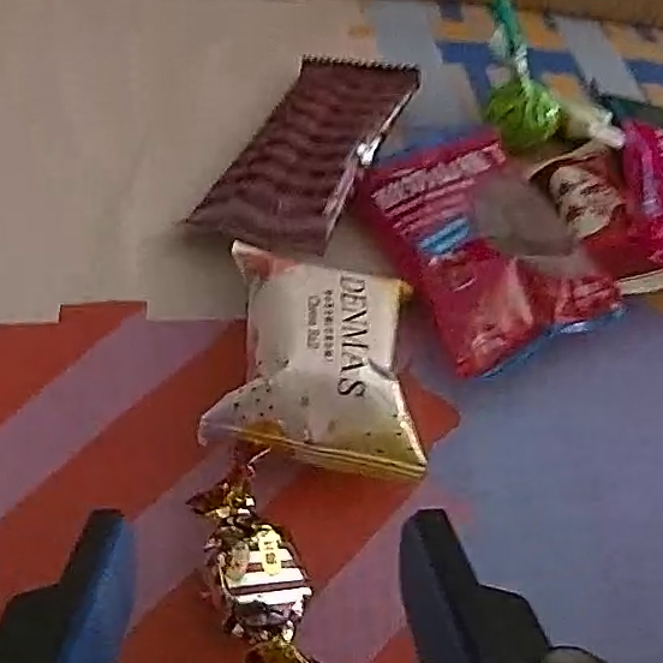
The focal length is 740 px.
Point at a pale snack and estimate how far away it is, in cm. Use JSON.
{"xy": [324, 399], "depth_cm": 15.9}
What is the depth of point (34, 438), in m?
0.180
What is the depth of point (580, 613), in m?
0.154
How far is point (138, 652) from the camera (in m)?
0.151
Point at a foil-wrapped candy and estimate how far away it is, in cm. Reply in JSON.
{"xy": [258, 584], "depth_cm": 14.2}
